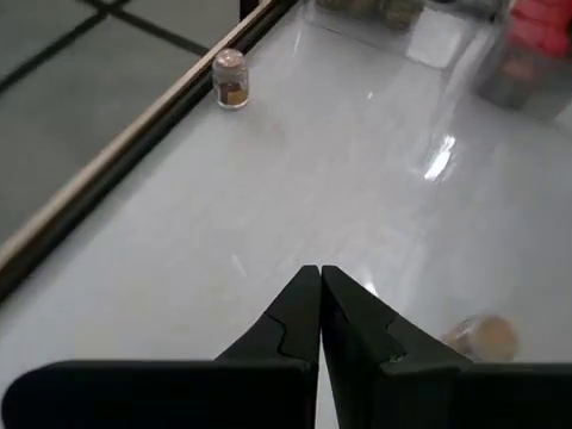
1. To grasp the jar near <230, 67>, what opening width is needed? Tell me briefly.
Something like 1.5 inches.
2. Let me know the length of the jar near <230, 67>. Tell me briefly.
That's around 2.6 inches.
